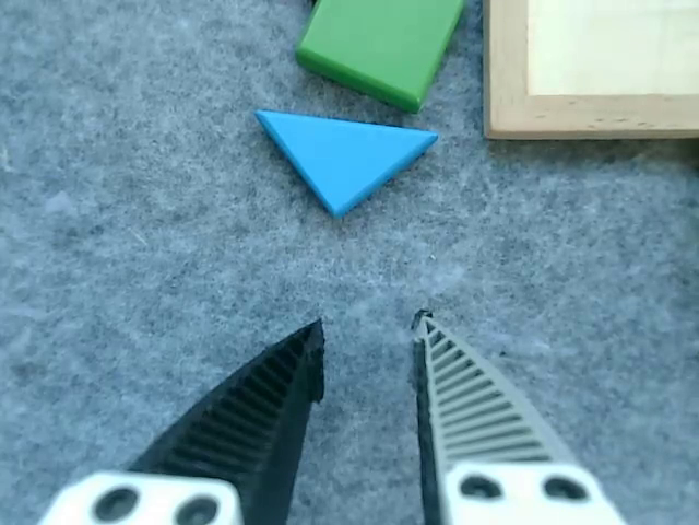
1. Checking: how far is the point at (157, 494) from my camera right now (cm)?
7.1 cm
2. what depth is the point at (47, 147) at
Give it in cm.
13.0 cm
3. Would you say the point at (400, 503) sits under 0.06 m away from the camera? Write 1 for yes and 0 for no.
0
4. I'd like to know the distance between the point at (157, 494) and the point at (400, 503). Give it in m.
0.072 m
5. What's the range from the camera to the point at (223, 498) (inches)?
2.8 in
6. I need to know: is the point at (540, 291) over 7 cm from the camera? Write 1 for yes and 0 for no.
1
